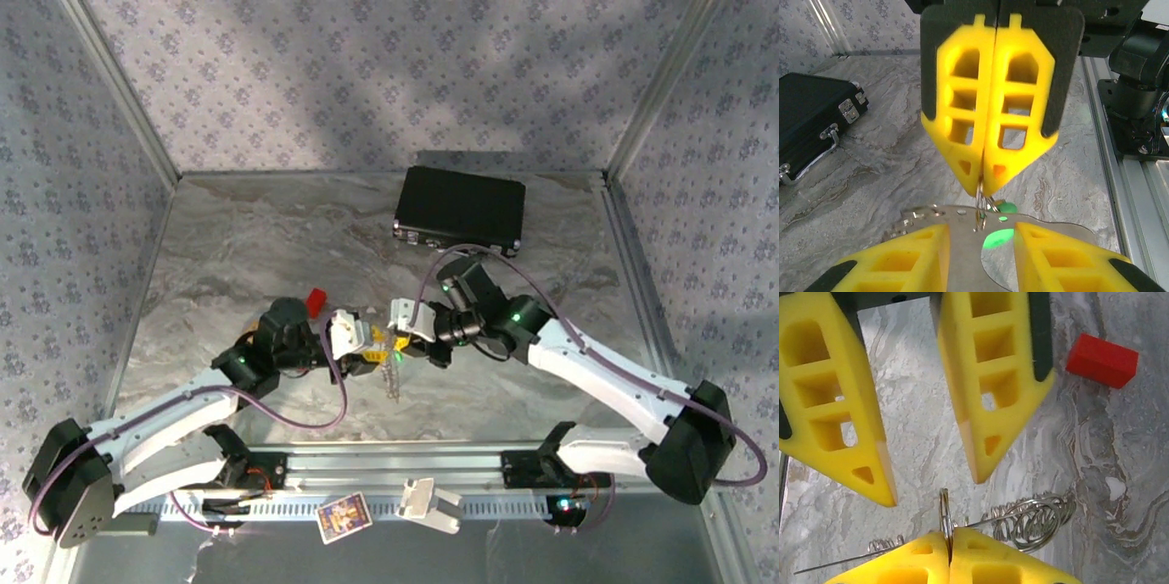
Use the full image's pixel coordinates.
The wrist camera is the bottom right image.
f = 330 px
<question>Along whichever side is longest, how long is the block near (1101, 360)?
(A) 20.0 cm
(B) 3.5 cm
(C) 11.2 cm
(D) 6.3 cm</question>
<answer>D</answer>
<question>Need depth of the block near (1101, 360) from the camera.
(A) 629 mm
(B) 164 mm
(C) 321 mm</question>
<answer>C</answer>
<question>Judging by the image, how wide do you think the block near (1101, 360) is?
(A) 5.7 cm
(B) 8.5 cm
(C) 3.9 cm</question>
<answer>C</answer>
